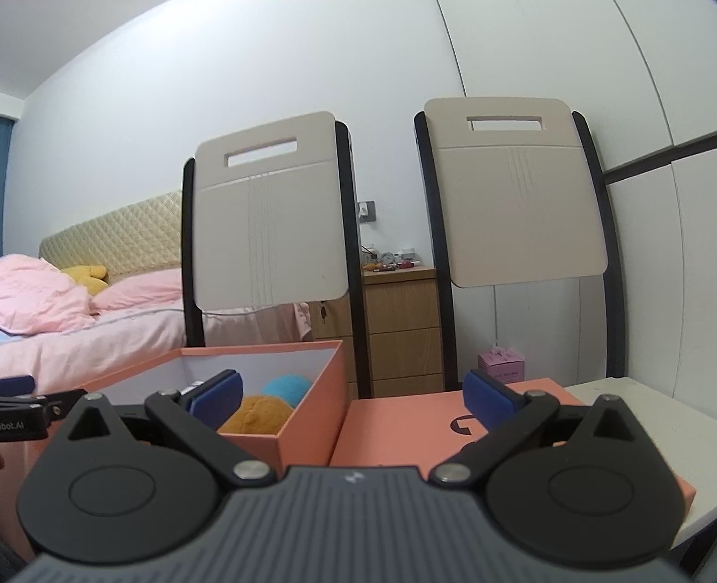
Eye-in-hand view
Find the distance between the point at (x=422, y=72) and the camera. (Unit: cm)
132.3cm.
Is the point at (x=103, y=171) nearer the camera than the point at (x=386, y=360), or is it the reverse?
The point at (x=386, y=360).
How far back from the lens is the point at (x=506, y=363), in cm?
108.7cm.
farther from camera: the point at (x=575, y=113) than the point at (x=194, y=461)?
Yes.
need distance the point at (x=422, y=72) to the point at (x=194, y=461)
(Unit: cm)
167.3cm.
